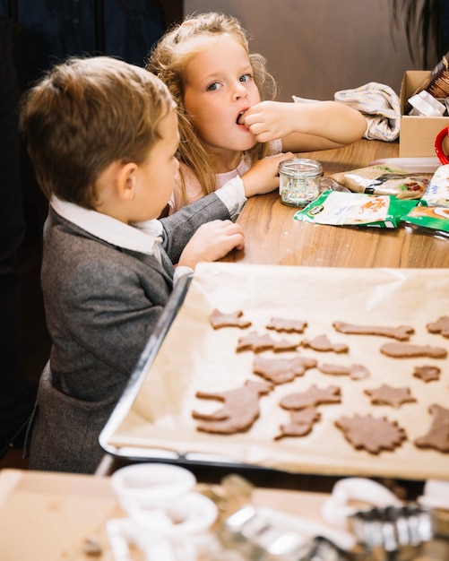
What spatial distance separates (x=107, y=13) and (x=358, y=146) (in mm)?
1535

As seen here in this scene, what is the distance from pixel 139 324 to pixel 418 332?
41 centimetres

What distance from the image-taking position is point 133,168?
1195mm

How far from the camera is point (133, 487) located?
0.71 meters

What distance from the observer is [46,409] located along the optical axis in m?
1.23

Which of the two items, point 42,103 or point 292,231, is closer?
point 42,103

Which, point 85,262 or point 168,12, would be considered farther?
point 168,12

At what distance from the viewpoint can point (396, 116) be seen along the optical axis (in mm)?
2117

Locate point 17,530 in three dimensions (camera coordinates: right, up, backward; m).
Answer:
(-0.19, -0.23, -0.66)

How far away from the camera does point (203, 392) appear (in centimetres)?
87

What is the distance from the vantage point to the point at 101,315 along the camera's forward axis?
1.07m

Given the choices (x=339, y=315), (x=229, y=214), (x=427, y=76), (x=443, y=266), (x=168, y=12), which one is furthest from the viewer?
(x=168, y=12)

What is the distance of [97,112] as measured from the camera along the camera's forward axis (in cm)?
115

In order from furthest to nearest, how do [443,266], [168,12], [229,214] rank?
[168,12]
[229,214]
[443,266]

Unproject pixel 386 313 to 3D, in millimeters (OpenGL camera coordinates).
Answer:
(242, -49, -1067)

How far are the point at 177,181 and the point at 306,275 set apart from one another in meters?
0.76

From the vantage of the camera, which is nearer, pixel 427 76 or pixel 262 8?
pixel 427 76

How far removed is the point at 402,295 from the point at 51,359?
60 centimetres

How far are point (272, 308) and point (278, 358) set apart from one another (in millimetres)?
149

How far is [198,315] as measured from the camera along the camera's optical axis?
106cm

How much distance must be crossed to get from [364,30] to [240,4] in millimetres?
565

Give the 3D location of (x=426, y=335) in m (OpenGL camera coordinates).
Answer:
(0.28, -0.08, -1.00)

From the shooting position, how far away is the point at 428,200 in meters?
1.53
